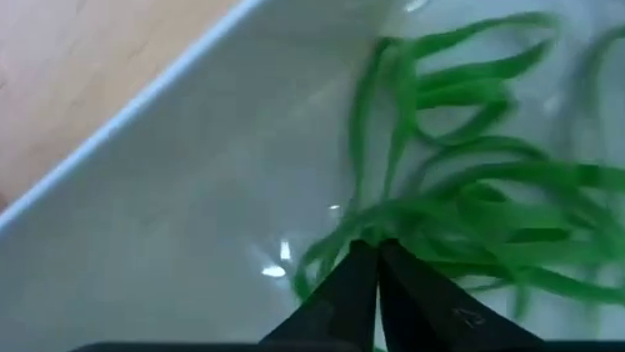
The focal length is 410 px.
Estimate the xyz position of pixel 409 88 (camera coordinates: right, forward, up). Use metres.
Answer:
(0.028, 0.115, 0.025)

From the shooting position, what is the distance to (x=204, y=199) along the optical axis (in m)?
0.135

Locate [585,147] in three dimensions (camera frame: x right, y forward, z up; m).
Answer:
(0.078, 0.110, 0.008)

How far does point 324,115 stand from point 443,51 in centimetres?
3.8

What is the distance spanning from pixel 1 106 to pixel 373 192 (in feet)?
0.423

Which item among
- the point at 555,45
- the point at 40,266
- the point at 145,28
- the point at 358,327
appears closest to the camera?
the point at 358,327

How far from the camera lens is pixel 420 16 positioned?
0.111m

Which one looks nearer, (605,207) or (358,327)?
(358,327)

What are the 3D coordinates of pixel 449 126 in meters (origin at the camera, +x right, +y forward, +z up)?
(0.040, 0.115, 0.014)

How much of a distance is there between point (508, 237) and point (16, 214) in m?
0.165

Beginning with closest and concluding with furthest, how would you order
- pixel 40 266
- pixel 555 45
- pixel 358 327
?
pixel 358 327 < pixel 555 45 < pixel 40 266

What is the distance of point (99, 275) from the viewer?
5.85 inches

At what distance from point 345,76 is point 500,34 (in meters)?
0.044

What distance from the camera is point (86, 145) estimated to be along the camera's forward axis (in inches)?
5.47

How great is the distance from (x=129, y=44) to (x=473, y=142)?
4.32 inches

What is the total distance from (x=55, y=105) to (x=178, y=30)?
5.1cm

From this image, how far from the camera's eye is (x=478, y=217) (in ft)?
0.372

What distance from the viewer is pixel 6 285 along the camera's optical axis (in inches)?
6.16

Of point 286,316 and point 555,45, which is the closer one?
point 555,45

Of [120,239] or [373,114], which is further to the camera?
[120,239]

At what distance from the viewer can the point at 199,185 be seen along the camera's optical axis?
134 mm

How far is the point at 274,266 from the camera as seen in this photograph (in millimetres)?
135

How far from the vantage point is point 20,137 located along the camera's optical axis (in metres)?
0.146
